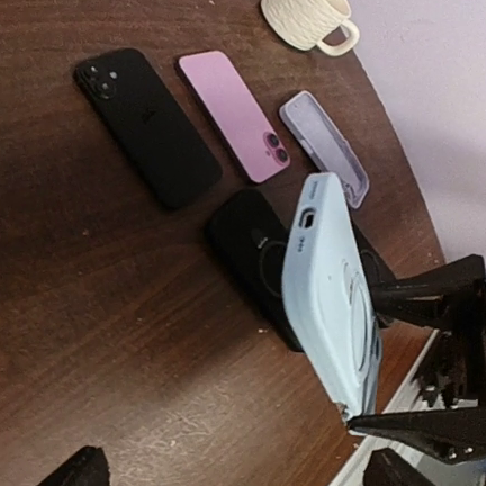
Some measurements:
If I tell a helper to swap the black phone at 145,124 with the pink phone at 233,113, in which direction would they carry the pink phone at 233,113 across the image, left or right? left
Imagine wiping the image blank with a sideways stroke beginning at the left border. Does the lilac case at 323,146 vanish ahead of the centre point? no
For someone standing behind the camera and facing the same way, is the pink phone at 233,113 to their right or left of the black phone at 145,124? right
Where would the lilac case at 323,146 land, top or bottom, once the image is given a quarter-turn counterclockwise? top
